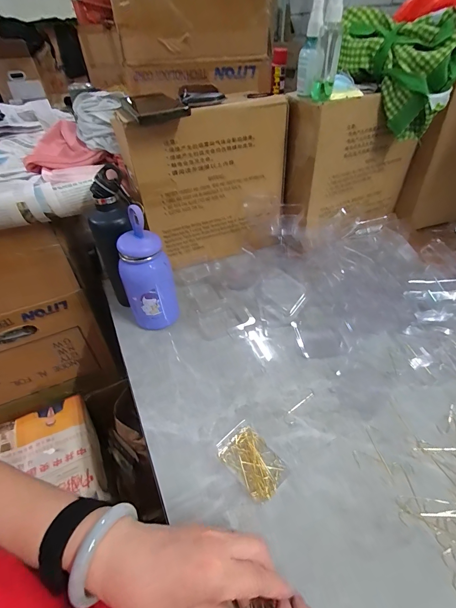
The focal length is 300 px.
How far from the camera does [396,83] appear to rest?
20.04 inches

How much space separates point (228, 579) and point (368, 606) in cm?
13.4

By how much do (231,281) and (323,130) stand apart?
29.9 centimetres

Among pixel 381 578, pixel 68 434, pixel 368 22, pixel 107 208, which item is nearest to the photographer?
pixel 381 578

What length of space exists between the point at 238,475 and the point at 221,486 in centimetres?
2.1

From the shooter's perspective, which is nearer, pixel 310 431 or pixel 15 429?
pixel 310 431

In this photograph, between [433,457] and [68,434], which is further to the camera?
[68,434]

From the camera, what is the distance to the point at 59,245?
57.0 cm

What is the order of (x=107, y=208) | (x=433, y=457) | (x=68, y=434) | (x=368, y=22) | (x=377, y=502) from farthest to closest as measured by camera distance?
(x=68, y=434) > (x=368, y=22) > (x=107, y=208) > (x=433, y=457) > (x=377, y=502)

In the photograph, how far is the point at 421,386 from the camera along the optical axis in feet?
1.324

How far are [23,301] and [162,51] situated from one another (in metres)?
0.597

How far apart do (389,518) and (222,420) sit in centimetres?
20.0

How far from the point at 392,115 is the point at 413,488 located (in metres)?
0.575

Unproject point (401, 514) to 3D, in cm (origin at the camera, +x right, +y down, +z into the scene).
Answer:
(17.3, 21.1, 29.4)

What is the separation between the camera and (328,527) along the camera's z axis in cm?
28.5

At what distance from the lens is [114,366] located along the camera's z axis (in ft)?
2.638

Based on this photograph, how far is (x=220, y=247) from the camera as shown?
2.133 ft

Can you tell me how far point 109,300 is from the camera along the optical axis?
0.561 metres

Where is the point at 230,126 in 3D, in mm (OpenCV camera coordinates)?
(5, -294, 514)

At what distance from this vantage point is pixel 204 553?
218 millimetres

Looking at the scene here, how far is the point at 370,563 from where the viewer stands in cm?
26.6

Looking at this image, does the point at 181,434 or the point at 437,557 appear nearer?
the point at 437,557

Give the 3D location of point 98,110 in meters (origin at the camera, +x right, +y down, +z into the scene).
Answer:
(-0.249, -0.369, 0.596)
